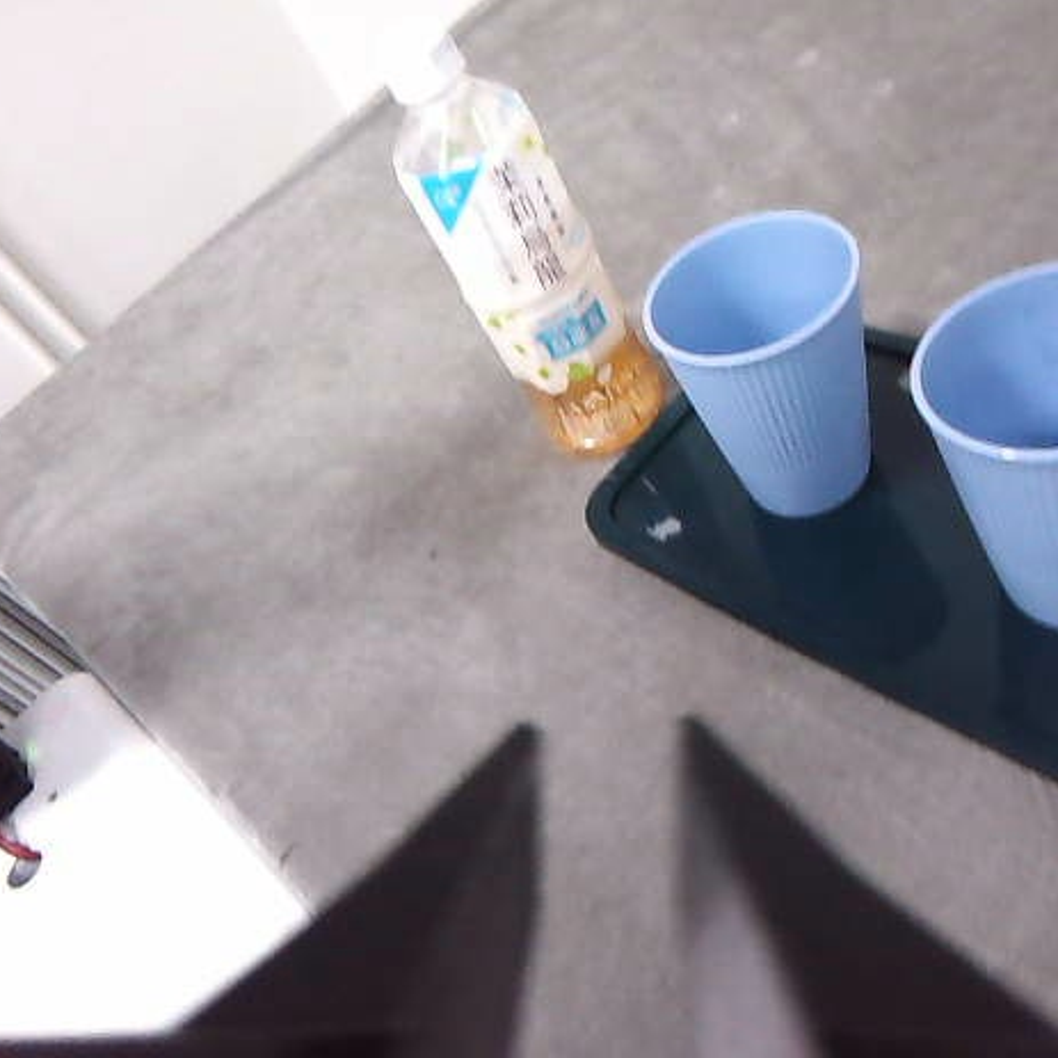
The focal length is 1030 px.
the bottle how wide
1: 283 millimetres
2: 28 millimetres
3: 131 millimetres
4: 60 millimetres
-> 4
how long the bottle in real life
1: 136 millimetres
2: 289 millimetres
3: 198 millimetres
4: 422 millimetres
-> 3
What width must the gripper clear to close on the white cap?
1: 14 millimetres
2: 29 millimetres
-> 2
